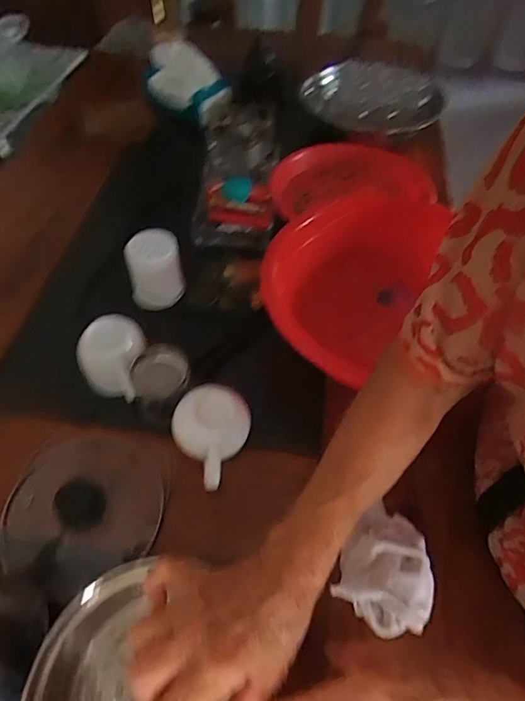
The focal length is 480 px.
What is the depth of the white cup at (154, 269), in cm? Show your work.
Edges: (146, 229), (164, 309)
True size ≈ 10.8 cm
Size in the image = √((164 - 146)² + (309 - 229)²) = 82 px
Distance from the camera = focal length · true size / size in the image = 480 · 10.8 / 82 = 63.2 cm
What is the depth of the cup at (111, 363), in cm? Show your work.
Edges: (112, 314), (112, 398)
True size ≈ 9.7 cm
Size in the image = 398 - 314 = 84 px
Distance from the camera = focal length · true size / size in the image = 480 · 9.7 / 84 = 55.4 cm
